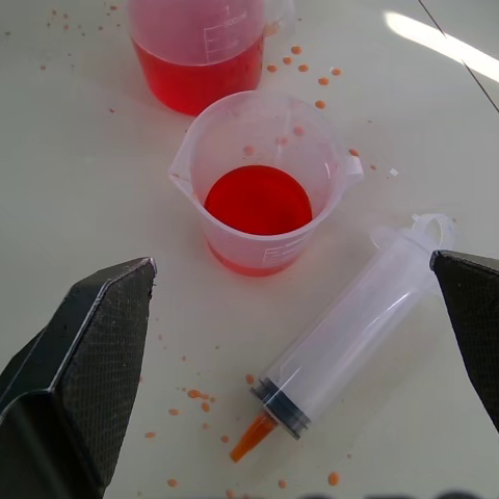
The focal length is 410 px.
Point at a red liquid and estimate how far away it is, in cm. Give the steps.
Position in the image: (189, 88)
Opposite edges: (147, 78), (260, 74)
Size in pixels = √((260 - 147)² + (78 - 74)²) = 113 px
Real size ≈ 7.8 cm
Depth = focal length · real size / size in pixels = 410 · 7.8 / 113 = 28.3 cm
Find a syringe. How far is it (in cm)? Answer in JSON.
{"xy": [320, 363], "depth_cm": 22.3}
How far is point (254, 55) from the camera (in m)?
0.27
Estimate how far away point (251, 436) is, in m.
0.23
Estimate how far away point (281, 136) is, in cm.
24.2
